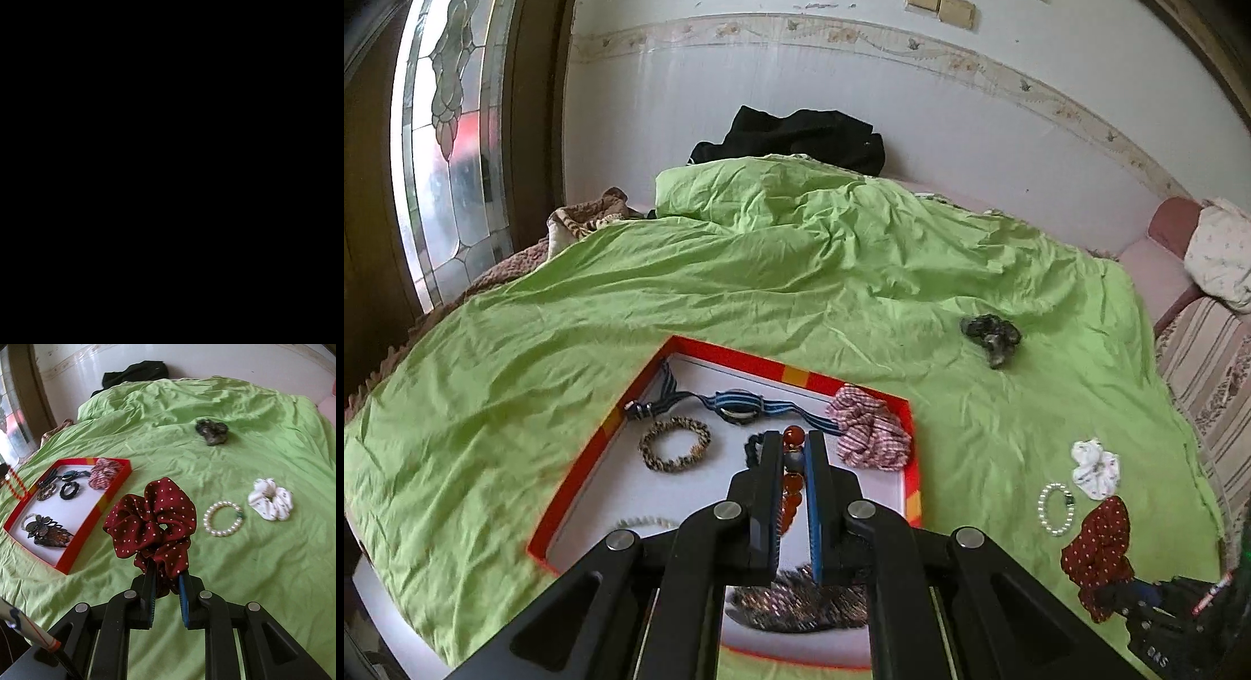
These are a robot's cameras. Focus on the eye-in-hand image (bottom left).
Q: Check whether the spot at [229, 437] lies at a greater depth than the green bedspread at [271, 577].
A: Yep.
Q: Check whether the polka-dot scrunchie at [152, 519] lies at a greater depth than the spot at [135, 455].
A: Nope.
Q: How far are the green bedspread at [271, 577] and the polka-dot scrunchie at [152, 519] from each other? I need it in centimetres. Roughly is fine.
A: 19 cm.
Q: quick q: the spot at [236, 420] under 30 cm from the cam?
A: Nope.
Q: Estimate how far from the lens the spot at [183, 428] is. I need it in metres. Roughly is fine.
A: 0.45 m.
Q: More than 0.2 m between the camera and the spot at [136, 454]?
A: Yep.
